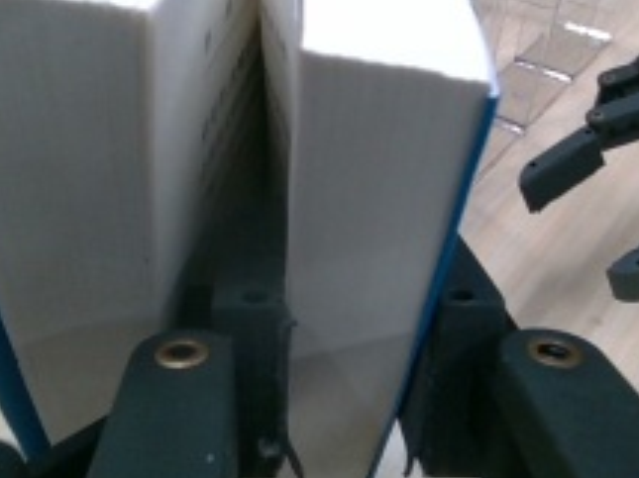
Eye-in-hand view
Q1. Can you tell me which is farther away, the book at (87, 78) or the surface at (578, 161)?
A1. the surface at (578, 161)

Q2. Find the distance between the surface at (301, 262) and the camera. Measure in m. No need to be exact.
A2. approximately 0.07 m

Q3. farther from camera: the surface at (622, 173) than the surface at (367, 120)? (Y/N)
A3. Y

